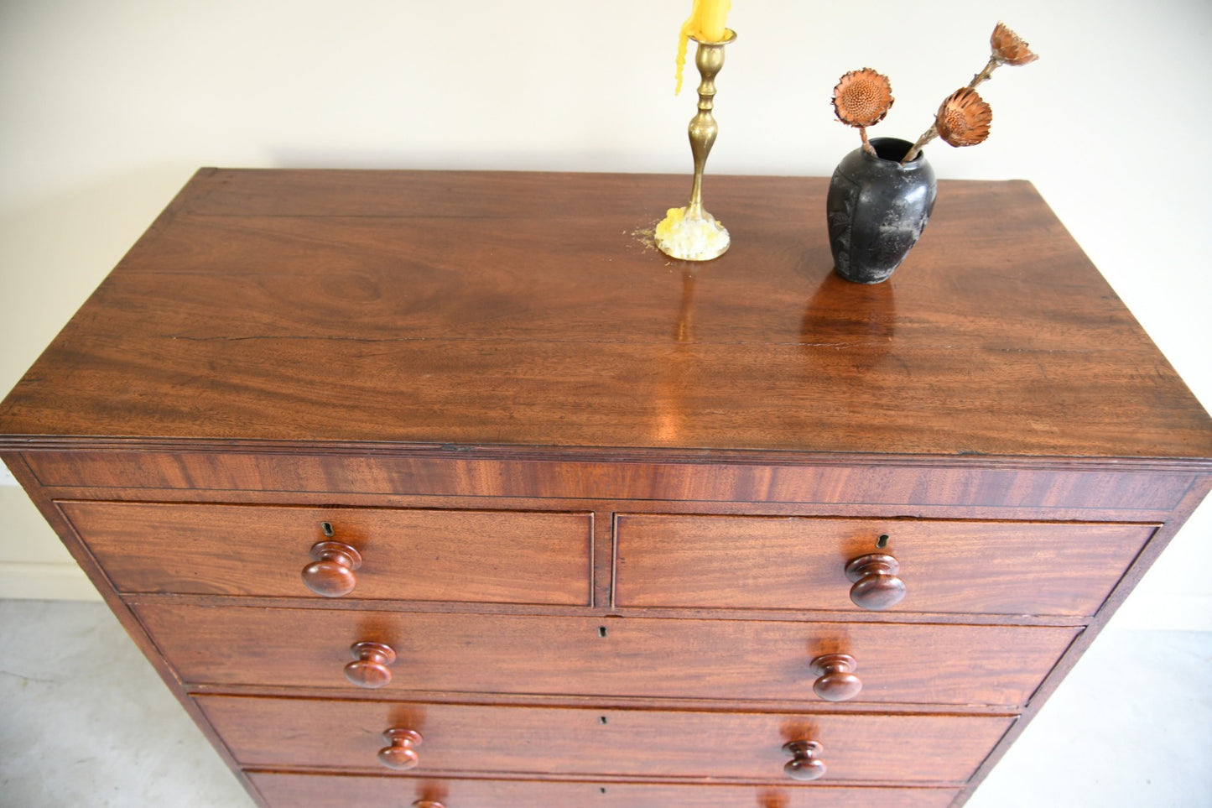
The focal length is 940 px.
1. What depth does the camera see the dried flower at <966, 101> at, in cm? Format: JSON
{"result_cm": 76.6}
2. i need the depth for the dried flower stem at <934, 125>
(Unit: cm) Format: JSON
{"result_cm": 79.6}
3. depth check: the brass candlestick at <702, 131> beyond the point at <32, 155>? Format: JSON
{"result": false}
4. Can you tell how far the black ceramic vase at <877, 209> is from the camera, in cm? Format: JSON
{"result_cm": 81.7}
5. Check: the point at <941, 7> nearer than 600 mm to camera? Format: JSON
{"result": false}
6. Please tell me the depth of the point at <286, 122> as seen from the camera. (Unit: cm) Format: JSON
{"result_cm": 105.6}
